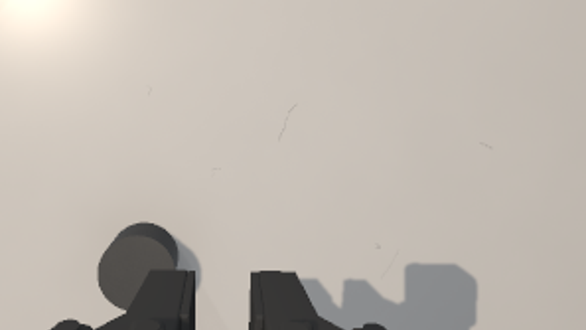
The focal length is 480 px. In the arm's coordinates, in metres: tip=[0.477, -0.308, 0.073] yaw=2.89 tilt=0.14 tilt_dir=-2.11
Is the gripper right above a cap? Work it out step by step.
Cap: at (134, 261)
Spot straight below the gripper: (213, 208)
Gap right in the picture: about -0.038 m
Gap up in the picture: about -0.021 m
Picture right, in the arm's axes = (cos(yaw), sin(yaw)) = (cos(2.89), sin(2.89)) = (-0.969, 0.249)
Picture up, in the arm's axes = (-sin(yaw), cos(yaw)) = (-0.249, -0.969)
Move = gap right * picture right + gap up * picture up = -0.038 * (-0.969, 0.249) + (-0.021) * (-0.249, -0.969) = (0.042, 0.011) m
New position = tip + move = (0.477, -0.308) + (0.042, 0.011) = (0.519, -0.297) m
Length of the move = sqrt(0.042^2 + 0.011^2) = 0.043 m
Lined up (within 0.02 m)? 0.043 >= 0.02, so no
